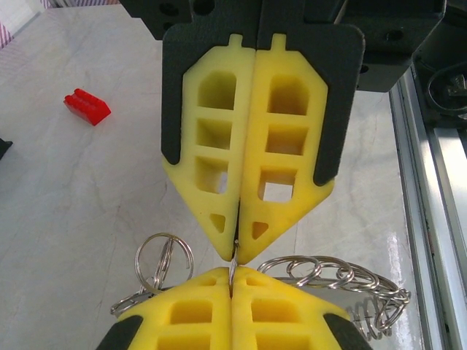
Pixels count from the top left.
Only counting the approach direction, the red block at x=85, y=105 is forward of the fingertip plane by 32.2 cm.
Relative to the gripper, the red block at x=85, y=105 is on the left.
